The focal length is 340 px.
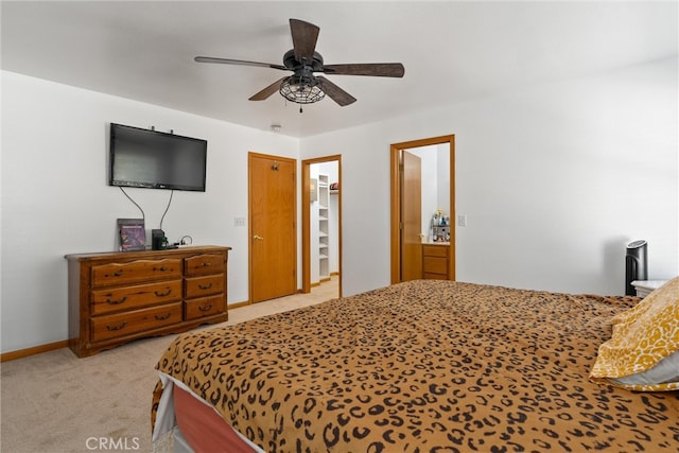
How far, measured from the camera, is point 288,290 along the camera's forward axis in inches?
209

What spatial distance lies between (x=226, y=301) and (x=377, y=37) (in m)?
3.18

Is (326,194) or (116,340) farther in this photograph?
(326,194)

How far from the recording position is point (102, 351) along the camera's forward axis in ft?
9.95

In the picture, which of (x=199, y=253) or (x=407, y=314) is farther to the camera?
(x=199, y=253)

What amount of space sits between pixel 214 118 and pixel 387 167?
2302mm

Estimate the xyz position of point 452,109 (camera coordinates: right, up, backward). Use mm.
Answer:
(1286, 1328, -3838)

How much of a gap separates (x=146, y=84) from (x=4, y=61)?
996mm

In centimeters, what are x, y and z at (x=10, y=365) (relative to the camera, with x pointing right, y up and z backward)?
(-274, -116, -281)

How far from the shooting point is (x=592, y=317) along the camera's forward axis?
65.7 inches

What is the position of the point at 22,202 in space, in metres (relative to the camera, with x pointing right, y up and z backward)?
(-2.81, 0.22, -2.99)

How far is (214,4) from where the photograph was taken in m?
2.02

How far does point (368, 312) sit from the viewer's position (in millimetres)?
1823

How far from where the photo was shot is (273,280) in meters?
5.10

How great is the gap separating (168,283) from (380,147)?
9.82ft

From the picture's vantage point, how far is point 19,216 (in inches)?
117

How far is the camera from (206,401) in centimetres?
120

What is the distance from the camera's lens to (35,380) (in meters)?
2.52

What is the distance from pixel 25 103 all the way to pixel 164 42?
1651mm

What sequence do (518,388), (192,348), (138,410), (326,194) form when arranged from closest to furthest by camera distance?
(518,388) → (192,348) → (138,410) → (326,194)

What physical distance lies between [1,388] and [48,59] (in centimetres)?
250

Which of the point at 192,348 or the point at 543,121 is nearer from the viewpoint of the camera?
the point at 192,348

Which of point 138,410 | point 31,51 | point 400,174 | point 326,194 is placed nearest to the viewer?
point 138,410
